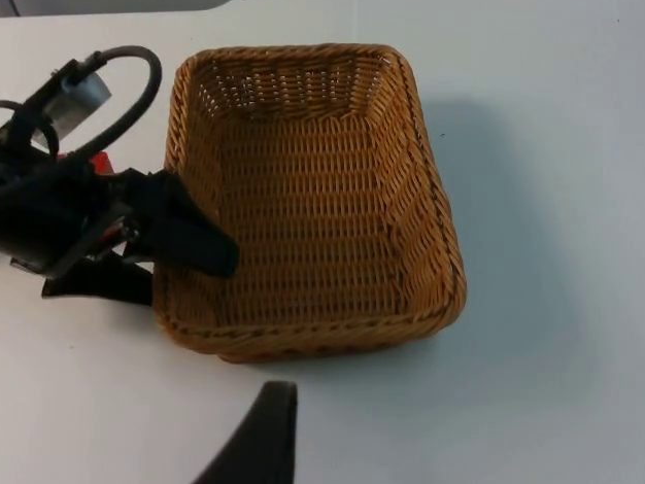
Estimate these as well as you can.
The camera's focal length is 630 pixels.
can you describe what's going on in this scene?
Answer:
an empty brown wicker basket sits on a pale, smooth surface. a black robotic gripper with a cable reaches in from the left, overlapping the basket's edge, and there's a bit of something red behind it. another dark, blurry piece pokes up from the bottom of the frame.
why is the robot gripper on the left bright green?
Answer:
it's not green, the gripper on the left is mostly black.
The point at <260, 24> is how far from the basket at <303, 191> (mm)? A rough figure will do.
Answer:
260 millimeters
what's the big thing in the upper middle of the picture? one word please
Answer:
basket
